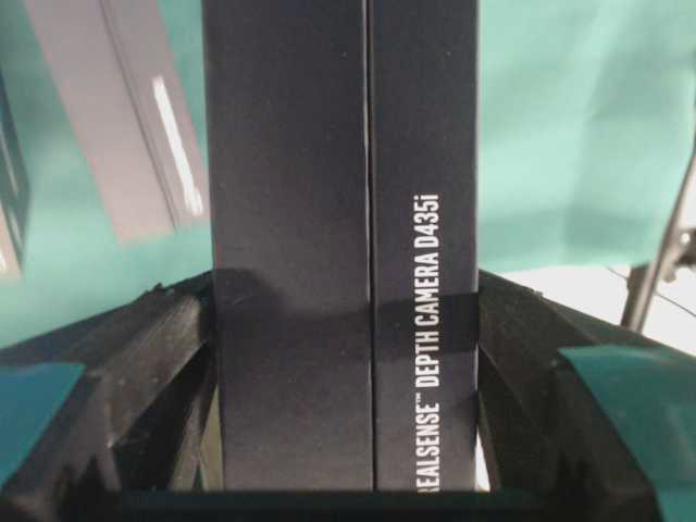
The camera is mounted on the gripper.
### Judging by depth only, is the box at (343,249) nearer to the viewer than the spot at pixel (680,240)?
yep

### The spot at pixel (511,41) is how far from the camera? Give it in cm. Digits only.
47.1

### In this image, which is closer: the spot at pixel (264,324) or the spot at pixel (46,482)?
spot at pixel (46,482)

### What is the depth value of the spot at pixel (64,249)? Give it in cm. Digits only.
45.5

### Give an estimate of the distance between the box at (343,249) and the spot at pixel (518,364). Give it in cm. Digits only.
4.0

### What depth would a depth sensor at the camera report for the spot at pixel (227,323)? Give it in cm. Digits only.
13.6

